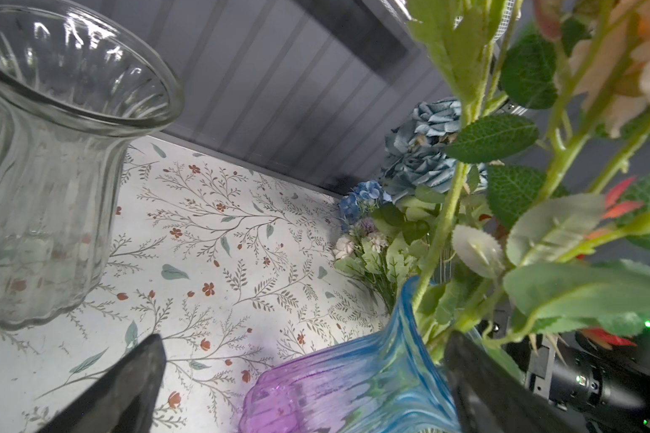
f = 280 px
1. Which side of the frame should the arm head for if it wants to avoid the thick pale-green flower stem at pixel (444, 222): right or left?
Left.
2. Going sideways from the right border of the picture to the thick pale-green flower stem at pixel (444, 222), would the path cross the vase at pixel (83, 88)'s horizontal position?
No.
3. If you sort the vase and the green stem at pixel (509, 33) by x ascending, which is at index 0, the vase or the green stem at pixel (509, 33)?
The vase.
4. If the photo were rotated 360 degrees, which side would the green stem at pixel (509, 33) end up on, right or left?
Right.
